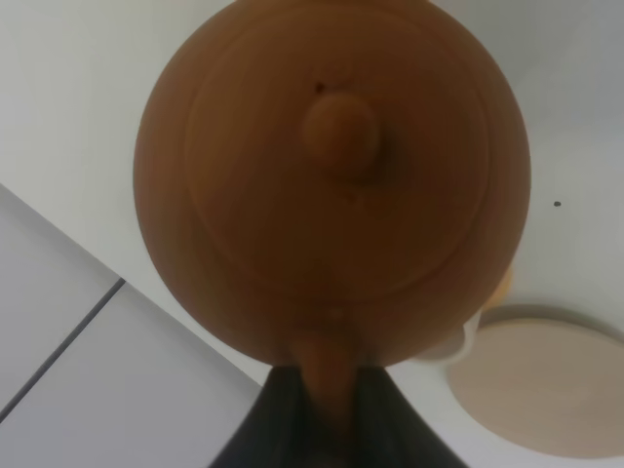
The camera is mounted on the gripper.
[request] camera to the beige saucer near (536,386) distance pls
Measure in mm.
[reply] 310
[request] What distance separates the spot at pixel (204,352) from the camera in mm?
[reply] 425
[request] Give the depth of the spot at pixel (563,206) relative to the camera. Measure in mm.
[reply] 249
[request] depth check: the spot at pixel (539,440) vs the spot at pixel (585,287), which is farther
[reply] spot at pixel (539,440)
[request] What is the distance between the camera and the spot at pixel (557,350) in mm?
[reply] 291
